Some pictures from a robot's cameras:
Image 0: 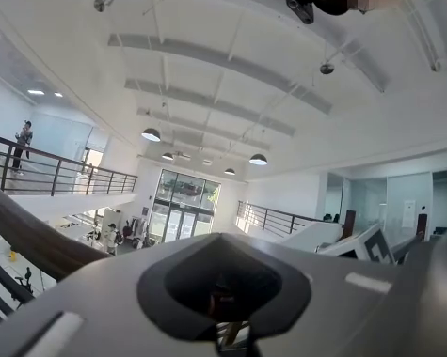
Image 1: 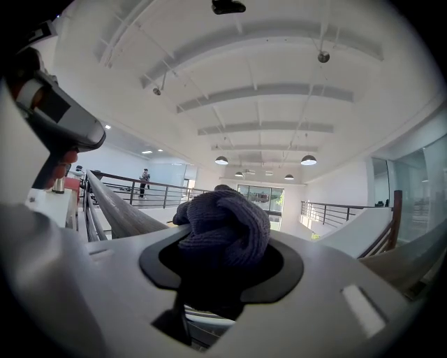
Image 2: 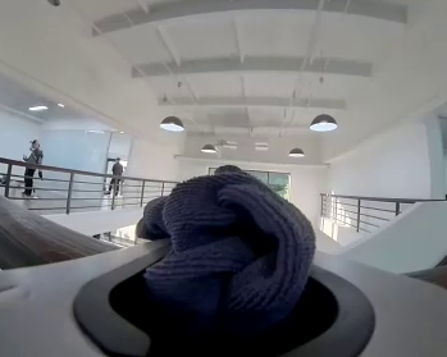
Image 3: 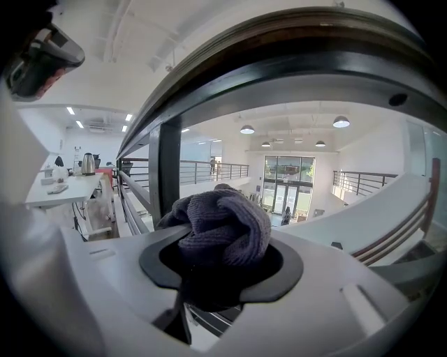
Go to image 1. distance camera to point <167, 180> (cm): 574
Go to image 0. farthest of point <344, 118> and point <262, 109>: point <262, 109>
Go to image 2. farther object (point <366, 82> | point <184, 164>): point <184, 164>
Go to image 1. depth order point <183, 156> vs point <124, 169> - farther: point <124, 169>
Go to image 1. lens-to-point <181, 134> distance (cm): 375
